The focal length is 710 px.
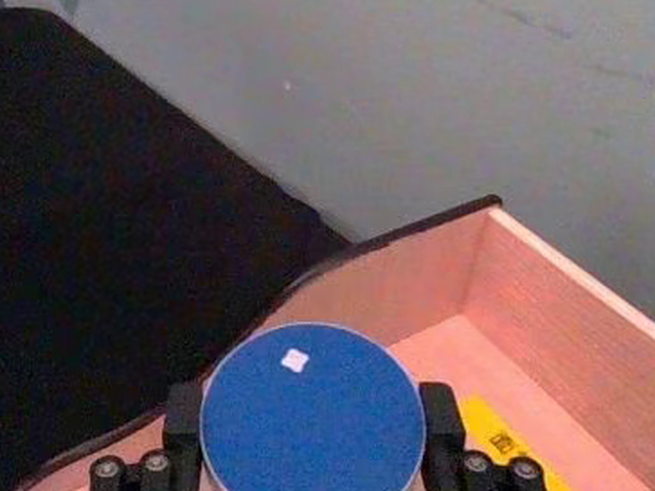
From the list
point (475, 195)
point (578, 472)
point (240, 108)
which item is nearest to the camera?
point (578, 472)

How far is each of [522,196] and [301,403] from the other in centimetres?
22.4

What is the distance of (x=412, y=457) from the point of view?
0.149 metres

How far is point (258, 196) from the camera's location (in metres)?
0.492

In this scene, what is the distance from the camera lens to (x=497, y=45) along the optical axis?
320mm

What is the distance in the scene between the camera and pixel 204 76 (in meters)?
0.536

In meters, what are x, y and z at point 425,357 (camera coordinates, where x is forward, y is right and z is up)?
(0.279, 0.037, -0.042)

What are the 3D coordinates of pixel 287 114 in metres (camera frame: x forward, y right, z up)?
(0.470, -0.027, 0.088)

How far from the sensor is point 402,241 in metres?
0.246

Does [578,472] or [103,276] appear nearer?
[578,472]

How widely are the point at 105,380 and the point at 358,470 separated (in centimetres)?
24.8

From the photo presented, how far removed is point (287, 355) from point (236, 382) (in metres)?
0.013

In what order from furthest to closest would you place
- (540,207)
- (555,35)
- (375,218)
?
(375,218)
(540,207)
(555,35)

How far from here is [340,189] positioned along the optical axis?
45.9 cm

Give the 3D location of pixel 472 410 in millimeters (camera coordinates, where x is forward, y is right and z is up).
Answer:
(261, 51, -58)

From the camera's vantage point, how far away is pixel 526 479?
14.0 centimetres

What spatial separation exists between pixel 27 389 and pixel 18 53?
0.406 meters

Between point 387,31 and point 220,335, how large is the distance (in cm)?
18.8

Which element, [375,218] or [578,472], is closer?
[578,472]

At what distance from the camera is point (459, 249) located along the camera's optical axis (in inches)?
10.56

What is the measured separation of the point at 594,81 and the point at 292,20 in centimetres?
20.0

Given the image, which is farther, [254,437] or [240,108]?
[240,108]

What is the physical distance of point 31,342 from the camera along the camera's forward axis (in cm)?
37.6
